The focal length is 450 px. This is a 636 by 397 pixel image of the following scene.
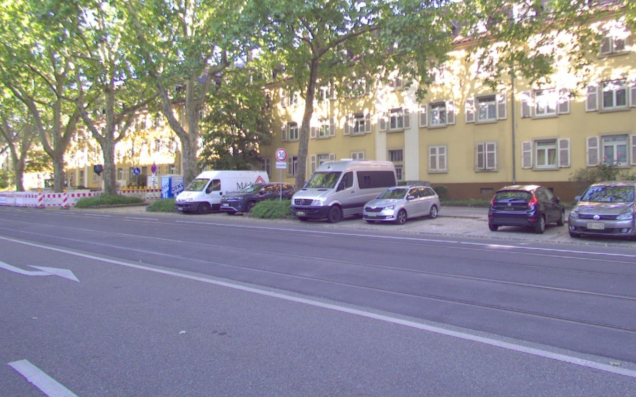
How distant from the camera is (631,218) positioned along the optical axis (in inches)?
444

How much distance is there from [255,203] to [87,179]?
51.9 meters

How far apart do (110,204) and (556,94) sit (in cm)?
3092

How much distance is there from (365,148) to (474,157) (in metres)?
8.62

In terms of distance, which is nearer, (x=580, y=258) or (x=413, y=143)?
(x=580, y=258)

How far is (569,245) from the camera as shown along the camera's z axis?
1086cm

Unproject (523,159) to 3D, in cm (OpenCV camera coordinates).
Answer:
(1213, -225, 2590)

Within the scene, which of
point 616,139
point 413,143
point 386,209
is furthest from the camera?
point 413,143

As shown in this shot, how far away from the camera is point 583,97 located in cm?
2359

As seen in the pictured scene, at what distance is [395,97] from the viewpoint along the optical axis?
3161 centimetres

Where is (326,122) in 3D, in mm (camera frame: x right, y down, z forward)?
(756, -6024, 36582)

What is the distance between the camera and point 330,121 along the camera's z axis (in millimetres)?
35882

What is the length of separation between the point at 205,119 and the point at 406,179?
62.7 ft

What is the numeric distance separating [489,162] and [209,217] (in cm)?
1672

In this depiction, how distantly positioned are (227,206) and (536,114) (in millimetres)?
18206

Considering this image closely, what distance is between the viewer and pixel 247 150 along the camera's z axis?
140ft

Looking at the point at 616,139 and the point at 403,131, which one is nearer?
the point at 616,139

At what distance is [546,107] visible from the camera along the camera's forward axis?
25.1 meters

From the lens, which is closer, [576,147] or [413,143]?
[576,147]

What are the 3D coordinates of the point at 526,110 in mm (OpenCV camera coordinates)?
(12247, -5025, 25653)

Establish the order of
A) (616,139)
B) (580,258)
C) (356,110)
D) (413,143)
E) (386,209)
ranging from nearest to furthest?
(580,258) < (386,209) < (616,139) < (413,143) < (356,110)

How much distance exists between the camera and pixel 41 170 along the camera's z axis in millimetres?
69447

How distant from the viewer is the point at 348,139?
34.7 meters
